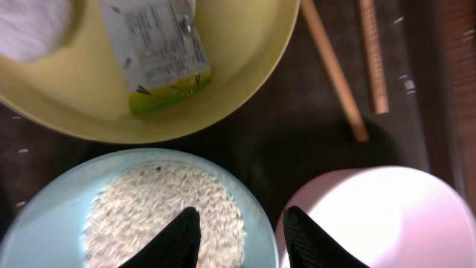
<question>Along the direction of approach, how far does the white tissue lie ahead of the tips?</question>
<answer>Approx. 5.8 cm</answer>
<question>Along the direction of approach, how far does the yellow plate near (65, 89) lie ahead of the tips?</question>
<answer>Approx. 6.0 cm</answer>
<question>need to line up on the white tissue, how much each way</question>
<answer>9.9 cm left, then 7.1 cm up</answer>
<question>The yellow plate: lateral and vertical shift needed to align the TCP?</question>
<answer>9.7 cm left, then 3.6 cm up</answer>
